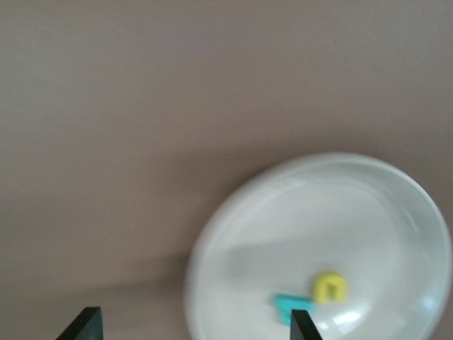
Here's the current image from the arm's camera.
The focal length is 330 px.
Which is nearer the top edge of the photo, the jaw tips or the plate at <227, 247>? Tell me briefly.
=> The plate at <227, 247> is nearer the top of the photo than the jaw tips.
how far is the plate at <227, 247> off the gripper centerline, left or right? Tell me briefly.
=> 1.6 cm right, approximately.
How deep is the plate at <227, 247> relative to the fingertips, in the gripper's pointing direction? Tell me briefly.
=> Roughly 7.2 cm.
